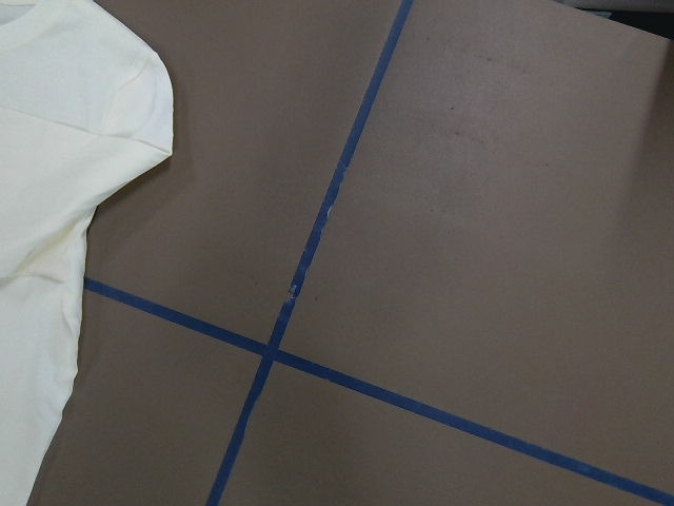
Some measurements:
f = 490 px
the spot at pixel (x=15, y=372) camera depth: 416 mm
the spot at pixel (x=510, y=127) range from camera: 446 mm
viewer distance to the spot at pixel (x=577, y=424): 409 mm
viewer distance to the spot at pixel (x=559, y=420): 410 mm
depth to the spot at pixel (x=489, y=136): 445 mm
